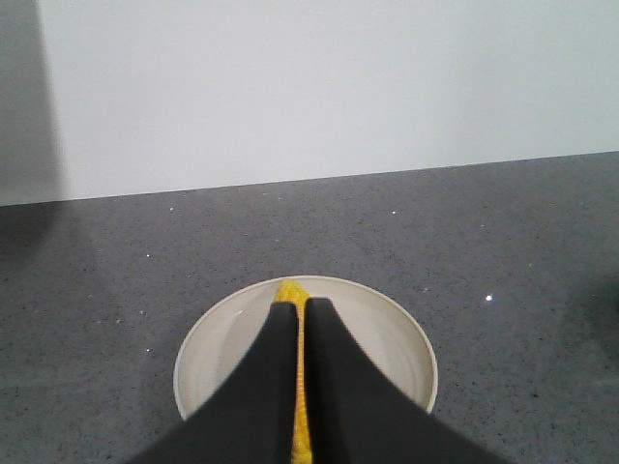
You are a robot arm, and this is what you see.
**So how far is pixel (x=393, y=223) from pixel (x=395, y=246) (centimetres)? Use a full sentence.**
The actual distance between pixel (x=393, y=223) and pixel (x=395, y=246) is close to 4.8 cm.

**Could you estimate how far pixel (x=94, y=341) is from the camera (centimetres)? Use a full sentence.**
Relative to the camera, pixel (x=94, y=341) sits at a depth of 41.8 cm.

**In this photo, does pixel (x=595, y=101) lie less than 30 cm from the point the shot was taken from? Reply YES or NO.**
NO

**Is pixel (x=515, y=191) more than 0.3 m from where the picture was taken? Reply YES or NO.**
YES

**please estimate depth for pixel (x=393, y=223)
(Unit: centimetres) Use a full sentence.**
The distance between the lens and pixel (x=393, y=223) is 56.9 cm.

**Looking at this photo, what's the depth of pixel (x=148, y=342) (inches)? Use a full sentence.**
From the viewpoint of this photo, pixel (x=148, y=342) is 16.3 in away.

